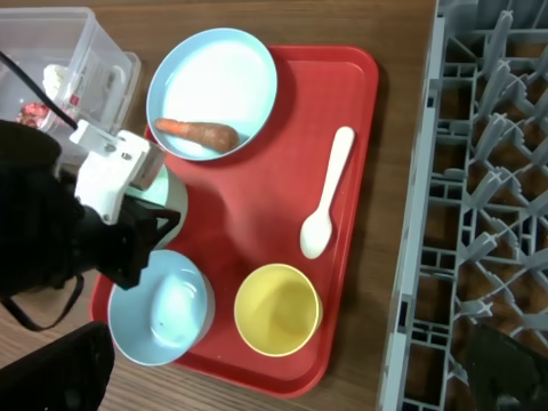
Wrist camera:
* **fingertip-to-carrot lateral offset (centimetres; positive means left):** 9.4
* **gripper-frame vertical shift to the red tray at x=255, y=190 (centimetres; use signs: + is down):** 10.0
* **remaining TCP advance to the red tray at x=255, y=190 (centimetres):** 34.5
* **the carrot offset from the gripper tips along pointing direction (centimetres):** 36.7
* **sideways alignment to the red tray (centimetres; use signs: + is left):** 4.3
